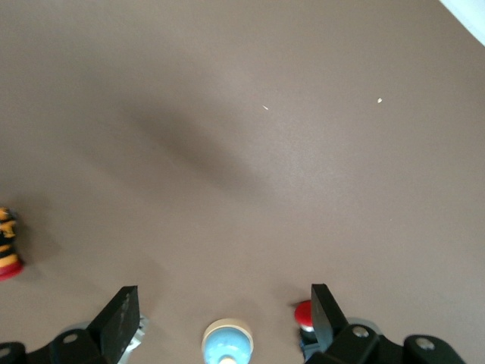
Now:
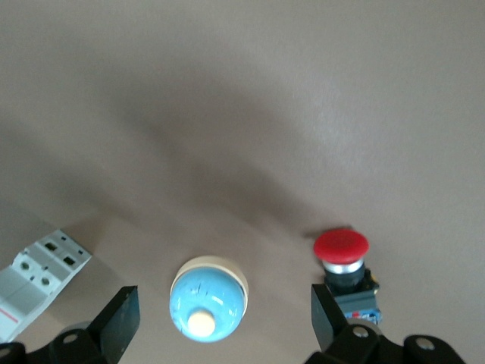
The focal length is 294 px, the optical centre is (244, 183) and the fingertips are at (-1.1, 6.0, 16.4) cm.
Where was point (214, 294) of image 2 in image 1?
[233, 345]
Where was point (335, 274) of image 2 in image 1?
[307, 332]
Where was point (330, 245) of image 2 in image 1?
[304, 312]
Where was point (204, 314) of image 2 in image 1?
[229, 358]
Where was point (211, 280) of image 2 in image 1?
[231, 336]
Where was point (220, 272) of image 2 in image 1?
[236, 330]
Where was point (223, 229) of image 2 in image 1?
[238, 301]
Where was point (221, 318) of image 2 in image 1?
[238, 360]
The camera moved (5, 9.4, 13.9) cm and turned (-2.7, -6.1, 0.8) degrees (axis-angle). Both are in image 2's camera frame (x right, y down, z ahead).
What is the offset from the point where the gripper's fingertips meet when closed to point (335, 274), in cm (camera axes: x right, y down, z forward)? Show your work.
Match in image 1: (307, 332)
Lens distortion: small
Without the rotation = (307, 332) rotated by (2.7, 6.1, -0.8) degrees = (341, 318)
Parallax in y = 318 - 274 = 44 px
Pixels from centre = 318 - 183 = 135 px
Depth = (focal length × move down - pixels from centre × move ahead) / parallax = (294 × 9.4 - 135 × 13.9) / 44 = (2763.6 - 1876.5) / 44 = 887.1 / 44 = 20.2 cm
Right of the camera = (x - centre x) × depth / focal length = (335 - 244) × 20.2 / 294 = 6.3 cm
Down from the camera = (y - centre y) × depth / focal length = (274 - 183) × 20.2 / 294 = 6.3 cm
From the fingertips = (right, down, depth) - fingertips = (6.3, 6.3, 20.2) - (-1.1, 6.0, 16.4) = (7.4, 0.3, 3.8) cm
Between the fingers? no
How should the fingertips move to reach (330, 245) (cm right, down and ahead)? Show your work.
Match in image 1: (304, 312)
Lens distortion: small
Without the rotation = (304, 312) rotated by (2.7, 6.1, -0.8) degrees = (338, 298)
Parallax in y = 298 - 245 = 53 px
Pixels from centre = 298 - 183 = 115 px
Depth = (focal length × move down - pixels from centre × move ahead) / parallax = (294 × 9.4 - 115 × 13.9) / 53 = (2763.6 - 1598.5) / 53 = 1165.1 / 53 = 22.0 cm
Right of the camera = (x - centre x) × depth / focal length = (330 - 244) × 22.0 / 294 = 6.4 cm
Down from the camera = (y - centre y) × depth / focal length = (245 - 183) × 22.0 / 294 = 4.6 cm
From the fingertips = (right, down, depth) - fingertips = (6.4, 4.6, 22.0) - (-1.1, 6.0, 16.4) = (7.5, -1.4, 5.6) cm
Between the fingers? no
